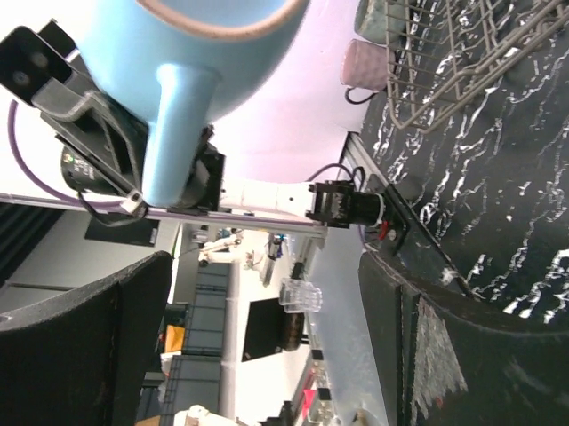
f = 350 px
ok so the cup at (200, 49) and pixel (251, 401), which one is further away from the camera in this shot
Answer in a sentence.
My answer is pixel (251, 401).
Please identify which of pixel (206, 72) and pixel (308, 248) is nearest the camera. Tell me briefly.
Pixel (206, 72), it seems.
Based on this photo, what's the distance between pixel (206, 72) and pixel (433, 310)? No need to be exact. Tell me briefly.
Approximately 3 inches.
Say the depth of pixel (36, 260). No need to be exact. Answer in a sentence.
I'd estimate 122 inches.
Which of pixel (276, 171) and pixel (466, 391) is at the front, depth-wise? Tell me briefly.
Pixel (466, 391).
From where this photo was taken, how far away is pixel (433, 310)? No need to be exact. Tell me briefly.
3 inches, roughly.
